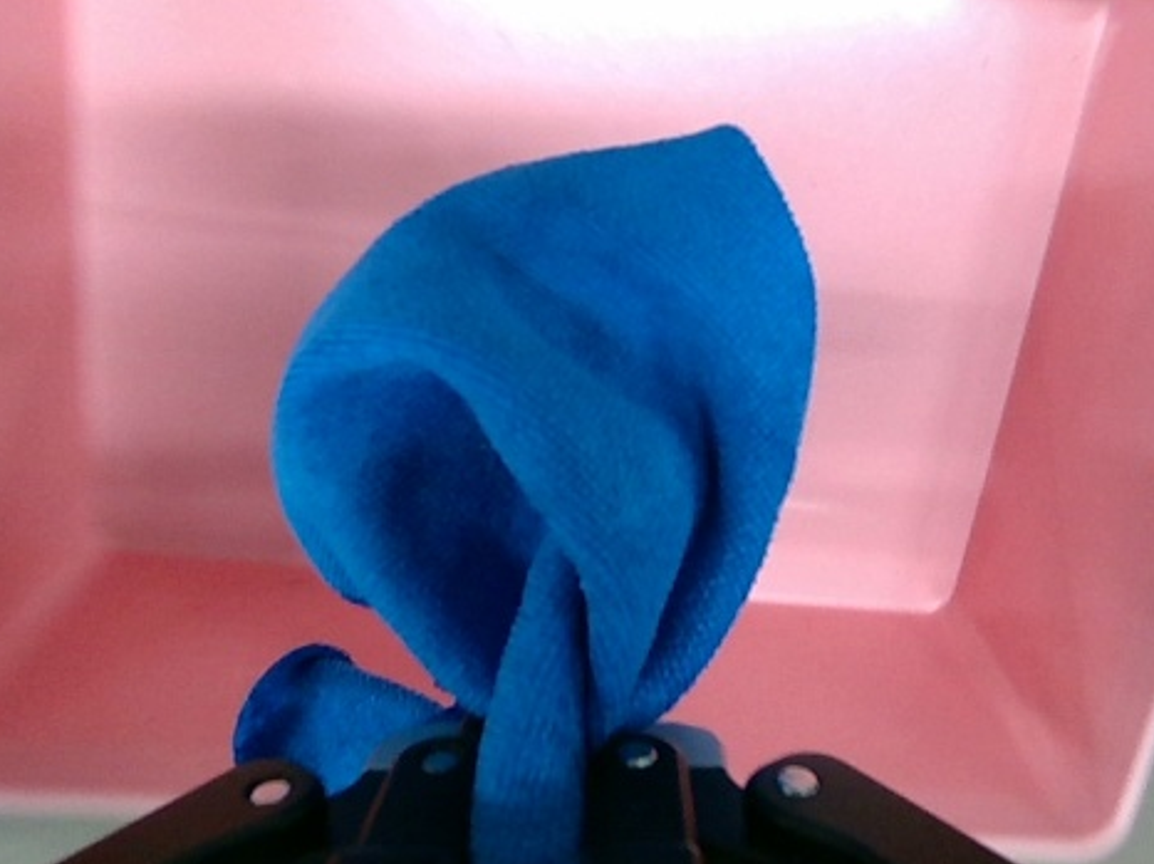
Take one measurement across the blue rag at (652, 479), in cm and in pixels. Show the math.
Real size ≈ 7.5 cm
Edges: (376, 608), (803, 410)
Size in pixels = √((803 − 376)² + (608 − 410)²) = 471 px
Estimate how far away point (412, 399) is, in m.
0.152
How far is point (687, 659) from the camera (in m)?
0.147
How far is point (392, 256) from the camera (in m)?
0.153
